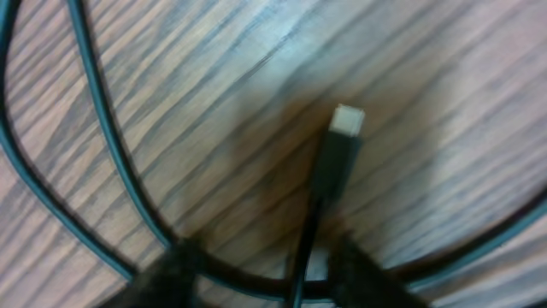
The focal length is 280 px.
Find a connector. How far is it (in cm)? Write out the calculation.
Position in the image: (340, 145)
Opposite edges: (321, 199), (353, 108)
Size in pixels = √((353 − 321)² + (199 − 108)²) = 96 px
Real size ≈ 3.0 cm
Distance = focal length × real size / size in pixels = 280 × 3.0 / 96 = 8.8 cm
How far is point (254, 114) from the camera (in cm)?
9.2
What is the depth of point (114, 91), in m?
0.096
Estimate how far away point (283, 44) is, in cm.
8.7
